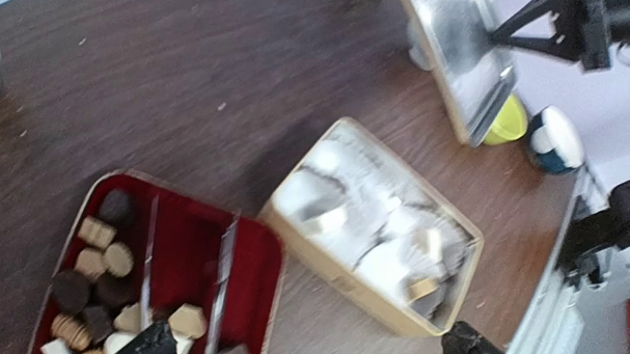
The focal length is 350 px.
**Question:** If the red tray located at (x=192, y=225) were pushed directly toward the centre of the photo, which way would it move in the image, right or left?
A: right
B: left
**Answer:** A: right

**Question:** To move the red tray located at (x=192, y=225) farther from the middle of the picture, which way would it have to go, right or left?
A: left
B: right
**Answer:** A: left

